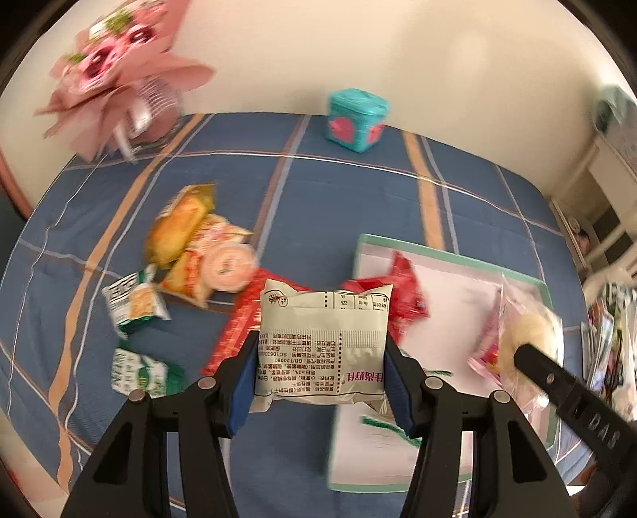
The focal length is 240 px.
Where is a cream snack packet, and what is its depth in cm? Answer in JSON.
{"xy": [321, 342], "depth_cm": 9.6}
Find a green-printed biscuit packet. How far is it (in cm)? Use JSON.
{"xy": [133, 301], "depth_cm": 18.4}
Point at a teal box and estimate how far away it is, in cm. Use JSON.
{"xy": [357, 116], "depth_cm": 29.3}
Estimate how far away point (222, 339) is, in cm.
19.4
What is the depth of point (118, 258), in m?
0.228
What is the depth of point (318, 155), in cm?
33.2
